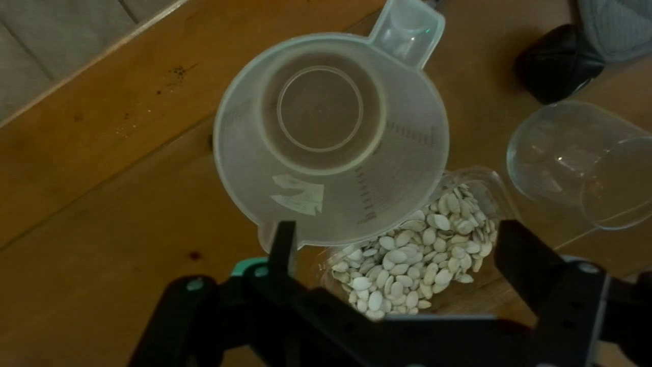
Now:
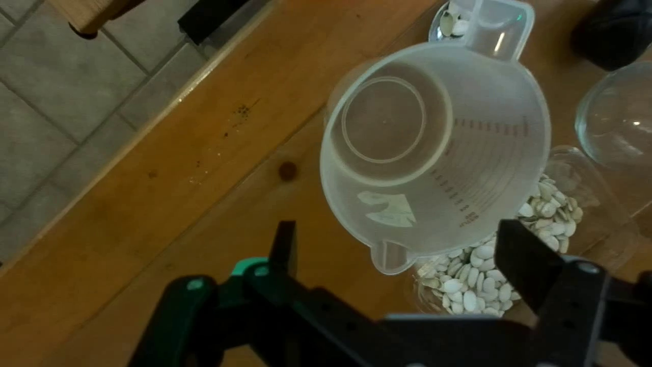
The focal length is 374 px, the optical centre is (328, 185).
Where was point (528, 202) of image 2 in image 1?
[447, 215]
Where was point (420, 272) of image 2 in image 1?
[328, 263]
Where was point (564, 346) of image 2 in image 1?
on the gripper
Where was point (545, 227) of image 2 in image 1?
[460, 243]
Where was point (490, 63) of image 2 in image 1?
[398, 66]
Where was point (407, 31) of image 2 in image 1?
[358, 24]
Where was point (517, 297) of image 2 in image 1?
[423, 307]
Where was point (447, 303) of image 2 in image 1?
[353, 299]
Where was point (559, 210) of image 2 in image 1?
[477, 229]
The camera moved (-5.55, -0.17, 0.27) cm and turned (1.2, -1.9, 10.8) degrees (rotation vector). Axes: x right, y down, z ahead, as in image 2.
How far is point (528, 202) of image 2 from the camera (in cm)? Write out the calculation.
Same point in image 1: (447, 215)
Lens distortion: small
Corrected for the turn = (447, 215) rotated by (-1.2, 1.9, -10.8) degrees = (465, 199)
Disparity in x = 465 - 528 = -63 px
Pixels from centre = 465 - 328 = 137 px
Depth = (focal length * move right - pixels from centre * move ahead) / disparity = (374 * (-5.55) - 137 * 0.27) / (-63) = (-2075.7 - 36.99) / (-63) = -2112.69 / (-63) = 33.5 cm
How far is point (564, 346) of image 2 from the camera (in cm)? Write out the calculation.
Same point in image 1: it moves with the camera, so can't triangulate
Depth: about 7.5 cm
